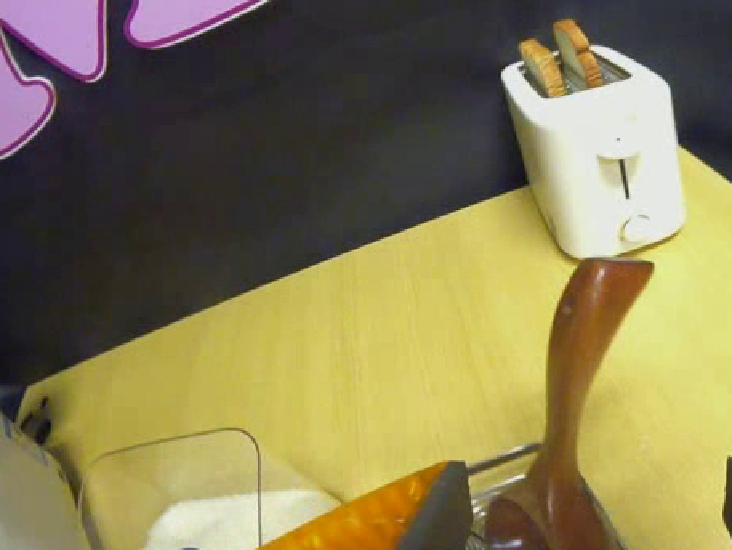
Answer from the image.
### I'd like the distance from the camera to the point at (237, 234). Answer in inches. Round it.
23

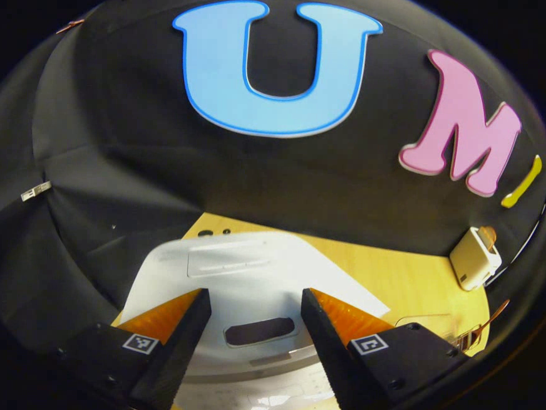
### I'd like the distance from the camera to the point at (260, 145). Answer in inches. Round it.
14

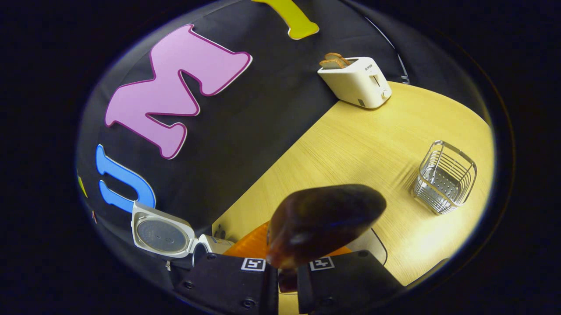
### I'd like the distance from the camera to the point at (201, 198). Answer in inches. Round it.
18

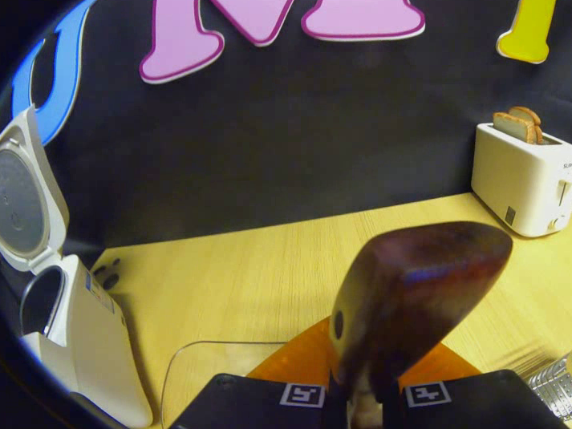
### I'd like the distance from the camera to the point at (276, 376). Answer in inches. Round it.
3

